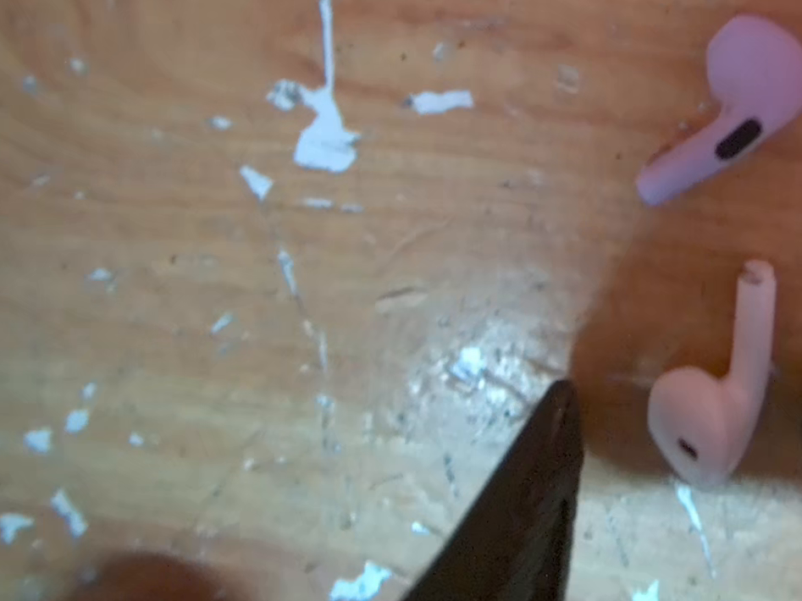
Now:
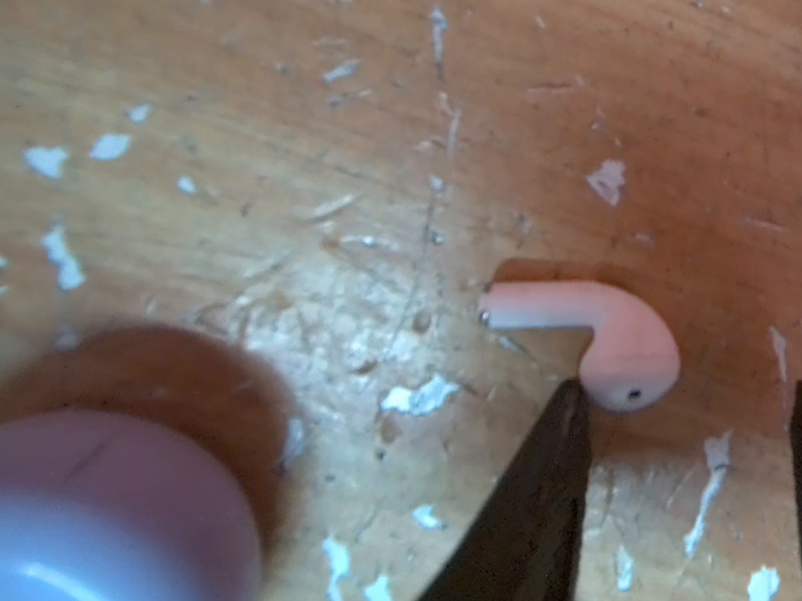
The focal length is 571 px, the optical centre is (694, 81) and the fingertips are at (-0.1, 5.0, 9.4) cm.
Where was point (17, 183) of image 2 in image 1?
[25, 460]
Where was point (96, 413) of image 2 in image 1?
out of view
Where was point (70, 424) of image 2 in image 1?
out of view
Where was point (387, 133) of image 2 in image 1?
[272, 365]
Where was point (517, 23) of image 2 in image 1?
[350, 245]
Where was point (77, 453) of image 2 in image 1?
out of view
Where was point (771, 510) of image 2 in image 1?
out of view
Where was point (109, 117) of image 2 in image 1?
[70, 397]
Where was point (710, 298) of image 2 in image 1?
[598, 458]
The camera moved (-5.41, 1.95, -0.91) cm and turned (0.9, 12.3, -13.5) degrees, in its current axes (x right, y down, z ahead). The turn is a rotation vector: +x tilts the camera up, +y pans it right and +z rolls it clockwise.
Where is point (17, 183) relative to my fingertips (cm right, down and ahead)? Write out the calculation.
In image 1: (25, 460)
Lens distortion: small
With the camera's turn undone = (25, 460) rotated by (-0.9, -12.3, 13.5) degrees = (-503, 375)
Parallax in x = -503 - 17 = -520 px
Pixels from centre = -503 - 694 = -1197 px
Depth = (focal length × move right - pixels from centre × move ahead) / parallax = (571 × (-5.41) - (-1197) × (-0.91)) / (-520) = (-3089.11 - 1089.27) / (-520) = -4178.38 / (-520) = 8.0 cm
Right of the camera = (x - centre x) × depth / focal length = (17 - 694) × 8.0 / 571 = -9.5 cm
Down from the camera = (y - centre y) × depth / focal length = (183 - 81) × 8.0 / 571 = 1.4 cm
From the fingertips = (right, down, depth) - fingertips = (-9.5, 1.4, 8.0) - (-0.1, 5.0, 9.4) = (-9.4, -3.6, -1.4) cm
Would closing now pinch that exact spot? no
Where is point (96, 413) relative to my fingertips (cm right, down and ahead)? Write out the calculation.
In image 1: out of view, so can't triangulate
Depth by eye ≈ 8.1 cm
Right of the camera ≈ -8.5 cm
Down from the camera ≈ 4.4 cm
From the fingertips = (right, down, depth) - fingertips = (-8.5, 4.4, 8.1) - (-0.1, 5.0, 9.4) = (-8.4, -0.6, -1.3) cm
Would closing now pinch that exact spot? no
